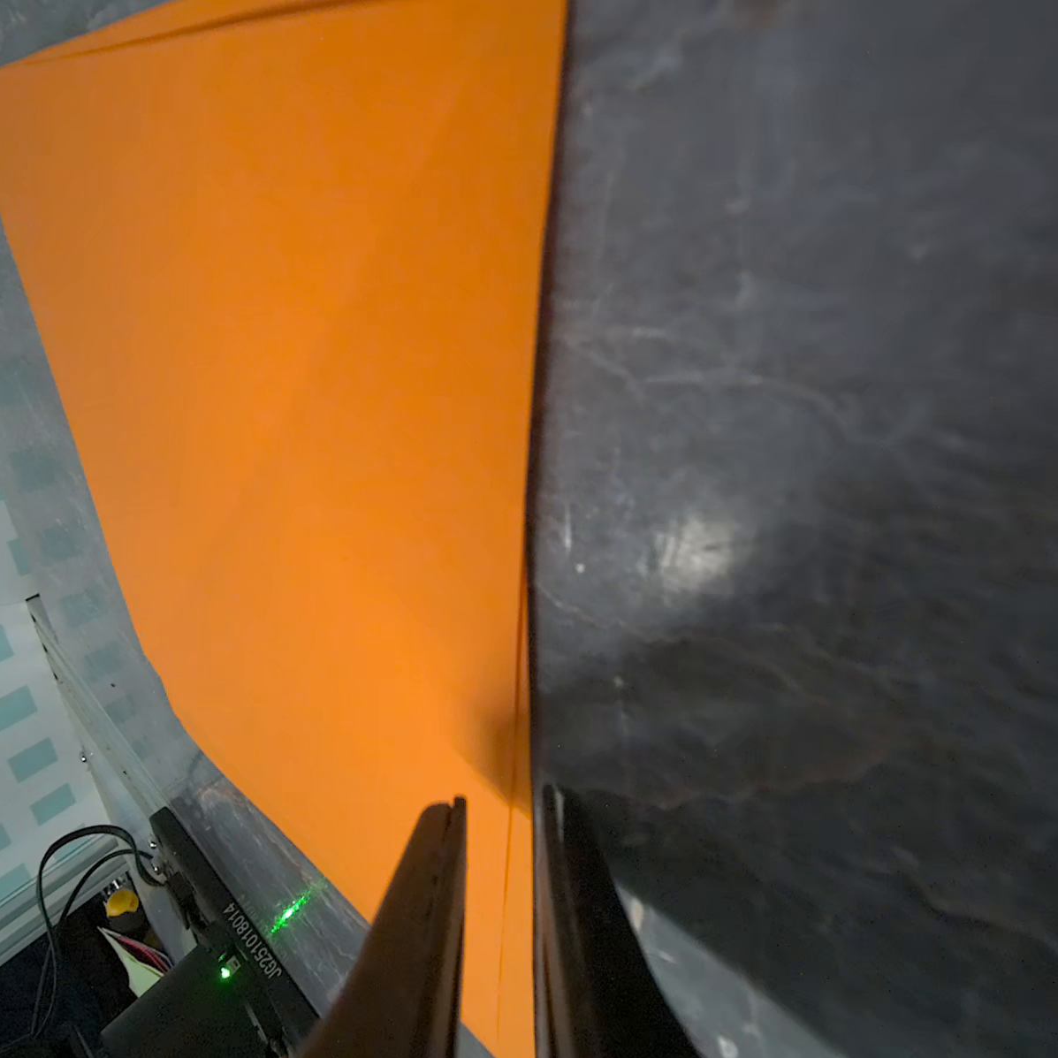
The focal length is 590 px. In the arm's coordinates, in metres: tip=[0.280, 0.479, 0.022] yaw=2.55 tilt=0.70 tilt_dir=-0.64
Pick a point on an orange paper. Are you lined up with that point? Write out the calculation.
Orange paper: pixel (270, 178)
Spot straight below the gripper: (530, 815)
Error right in the image ≈ -0.048 m
Error up in the image ≈ 0.091 m
Image right, in the arm's axes = (cos(yaw), sin(yaw)) = (cos(2.55), sin(2.55)) = (-0.830, 0.558)
Image up, in the arm's axes = (-sin(yaw), cos(yaw)) = (-0.558, -0.830)
Move = error right * image right + error up * image up = -0.048 * (-0.830, 0.558) + 0.091 * (-0.558, -0.830) = (-0.011, -0.102) m
Goal = tip + move = (0.280, 0.479) + (-0.011, -0.102) = (0.269, 0.377) m
Distance to move = sqrt((-0.011)^2 + (-0.102)^2) = 0.103 m
Lined up (within 0.02 m)? 0.103 >= 0.02, so no
